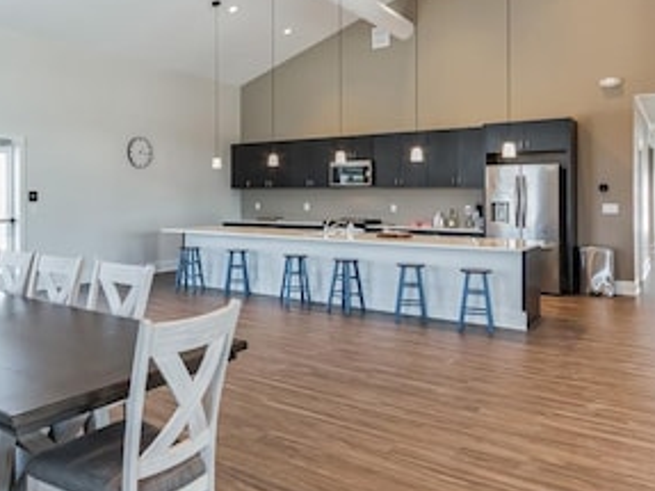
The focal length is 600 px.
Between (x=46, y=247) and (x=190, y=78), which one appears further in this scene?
(x=190, y=78)

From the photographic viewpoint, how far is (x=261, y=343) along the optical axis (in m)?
5.15

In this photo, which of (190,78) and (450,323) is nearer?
(450,323)

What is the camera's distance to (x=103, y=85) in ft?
26.0

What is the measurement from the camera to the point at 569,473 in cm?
309

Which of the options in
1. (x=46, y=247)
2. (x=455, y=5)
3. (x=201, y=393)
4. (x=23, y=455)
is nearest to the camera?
(x=201, y=393)

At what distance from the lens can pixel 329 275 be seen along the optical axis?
23.5ft

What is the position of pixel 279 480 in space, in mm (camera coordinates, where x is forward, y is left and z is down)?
(2793, 244, 1065)

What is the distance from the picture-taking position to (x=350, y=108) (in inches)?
383

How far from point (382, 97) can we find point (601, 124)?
2.94m

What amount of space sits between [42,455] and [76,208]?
21.1 feet

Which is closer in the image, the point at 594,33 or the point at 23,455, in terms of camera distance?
the point at 23,455

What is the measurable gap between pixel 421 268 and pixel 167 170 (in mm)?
4680

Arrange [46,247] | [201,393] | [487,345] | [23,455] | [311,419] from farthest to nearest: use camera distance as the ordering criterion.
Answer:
1. [46,247]
2. [487,345]
3. [311,419]
4. [23,455]
5. [201,393]

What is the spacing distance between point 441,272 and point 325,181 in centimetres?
367

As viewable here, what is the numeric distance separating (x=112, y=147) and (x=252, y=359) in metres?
4.87

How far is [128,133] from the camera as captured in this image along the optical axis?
8391 mm

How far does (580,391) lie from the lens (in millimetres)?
4330

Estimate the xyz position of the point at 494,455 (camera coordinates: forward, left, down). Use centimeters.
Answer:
(324, -78, 103)

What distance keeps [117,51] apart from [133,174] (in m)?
1.80

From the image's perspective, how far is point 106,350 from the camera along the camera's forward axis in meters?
2.13

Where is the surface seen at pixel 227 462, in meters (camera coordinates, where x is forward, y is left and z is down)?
(2.92, 0.51, 1.05)

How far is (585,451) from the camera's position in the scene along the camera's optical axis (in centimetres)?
337
